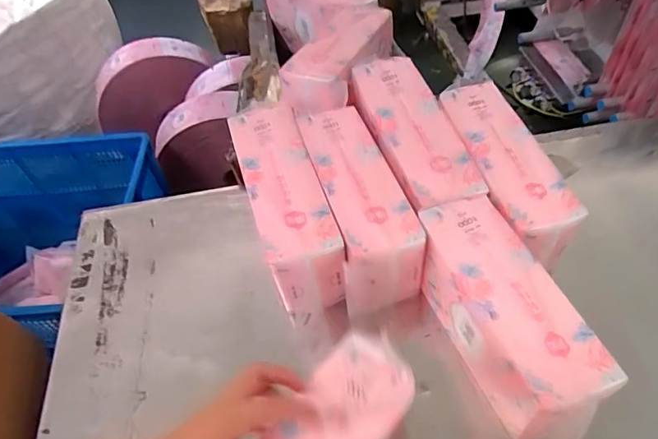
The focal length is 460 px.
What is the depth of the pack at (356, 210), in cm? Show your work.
Edges: (336, 108), (390, 308)
True span ≈ 27.3 cm
Span in the image = √((390 − 336)² + (308 − 108)²) = 207 px
Depth = focal length × true span ÷ span in the image = 460 × 27.3 ÷ 207 = 60.7 cm
